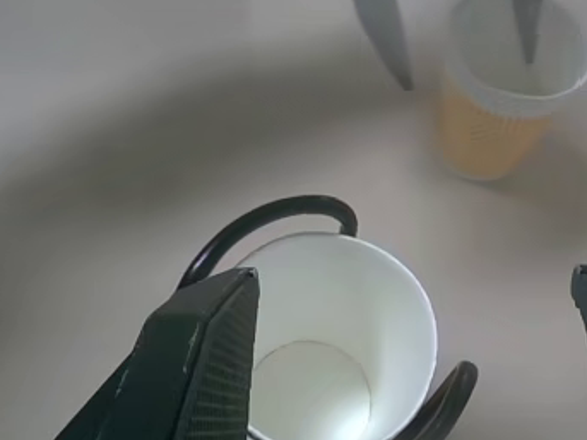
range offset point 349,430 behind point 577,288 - 201mm
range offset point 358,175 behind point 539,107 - 65mm
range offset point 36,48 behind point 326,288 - 125mm
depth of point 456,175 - 371mm
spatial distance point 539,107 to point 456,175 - 77mm
